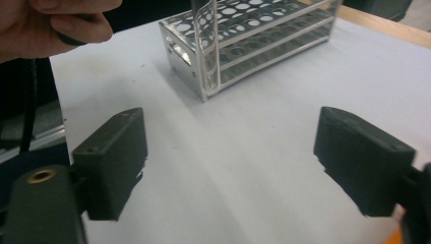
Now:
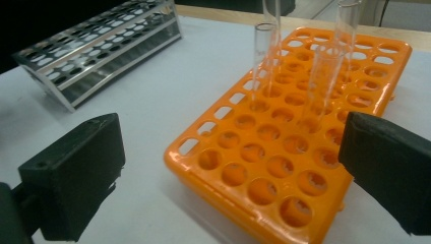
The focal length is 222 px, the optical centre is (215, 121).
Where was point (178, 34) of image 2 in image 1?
[326, 36]
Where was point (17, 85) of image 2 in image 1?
[139, 49]
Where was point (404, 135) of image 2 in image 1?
on the gripper
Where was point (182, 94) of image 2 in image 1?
hidden
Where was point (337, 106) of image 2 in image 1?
out of view
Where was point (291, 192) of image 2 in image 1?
out of view
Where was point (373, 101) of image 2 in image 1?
out of view
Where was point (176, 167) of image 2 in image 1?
out of view
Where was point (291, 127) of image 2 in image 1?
out of view
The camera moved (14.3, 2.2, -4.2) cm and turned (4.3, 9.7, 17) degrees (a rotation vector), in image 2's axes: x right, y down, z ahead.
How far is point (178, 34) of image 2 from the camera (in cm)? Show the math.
Match in image 1: (326, 36)
Lens distortion: small
With the camera's turn undone = (326, 36) rotated by (-4.3, -9.7, -17) degrees = (256, 38)
Disparity in x = 256 − 178 = 78 px
Pixels from centre = 256 − 215 = 41 px
Depth = (focal length × move right − pixels from centre × move ahead) ÷ disparity = (222 × 14.3 − 41 × (-4.2)) ÷ 78 = (3174.6 − (-172.2)) ÷ 78 = 3346.8 ÷ 78 = 42.9 cm
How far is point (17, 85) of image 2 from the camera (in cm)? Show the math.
Match in image 1: (139, 49)
Lens distortion: small
With the camera's turn undone = (139, 49) rotated by (-4.3, -9.7, -17) degrees = (79, 94)
Disparity in x = 79 − 17 = 62 px
Pixels from centre = 79 − 215 = -136 px
Depth = (focal length × move right − pixels from centre × move ahead) ÷ disparity = (222 × 14.3 − (-136) × (-4.2)) ÷ 62 = (3174.6 − 571.2) ÷ 62 = 2603.4 ÷ 62 = 42.0 cm
